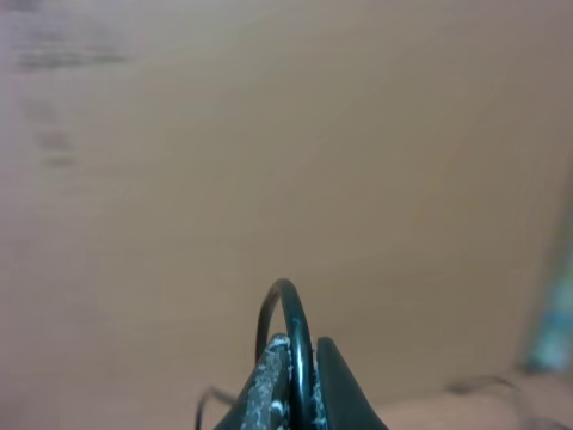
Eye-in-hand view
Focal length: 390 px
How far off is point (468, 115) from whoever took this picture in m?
0.441
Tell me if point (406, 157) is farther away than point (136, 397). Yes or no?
No.
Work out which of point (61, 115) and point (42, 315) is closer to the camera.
point (61, 115)
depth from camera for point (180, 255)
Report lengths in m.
0.501
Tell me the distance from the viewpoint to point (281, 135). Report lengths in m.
0.437
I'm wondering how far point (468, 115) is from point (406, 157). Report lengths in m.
0.086
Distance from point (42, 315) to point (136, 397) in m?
0.197
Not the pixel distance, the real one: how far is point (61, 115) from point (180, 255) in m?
0.203
